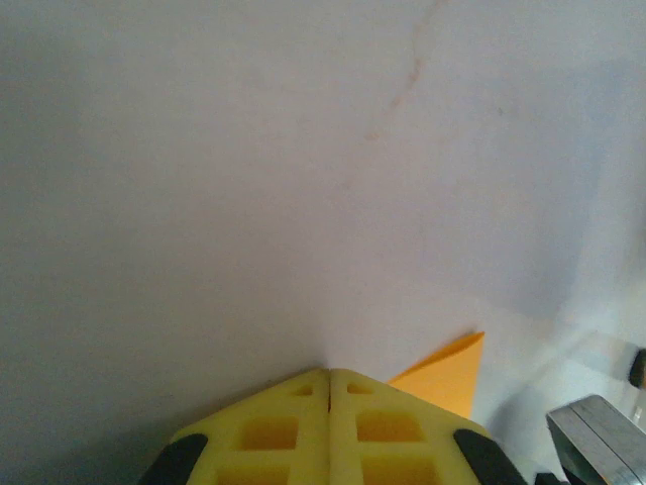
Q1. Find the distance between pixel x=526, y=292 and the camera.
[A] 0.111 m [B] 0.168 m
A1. B

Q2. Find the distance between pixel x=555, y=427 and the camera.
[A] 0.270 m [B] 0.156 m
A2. B

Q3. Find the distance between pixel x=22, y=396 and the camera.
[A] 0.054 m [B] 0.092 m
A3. A

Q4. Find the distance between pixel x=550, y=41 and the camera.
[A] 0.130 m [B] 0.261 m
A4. A

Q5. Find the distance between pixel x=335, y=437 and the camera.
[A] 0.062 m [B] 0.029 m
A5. A

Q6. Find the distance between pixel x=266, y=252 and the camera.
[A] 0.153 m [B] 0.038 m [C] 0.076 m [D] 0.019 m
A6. C

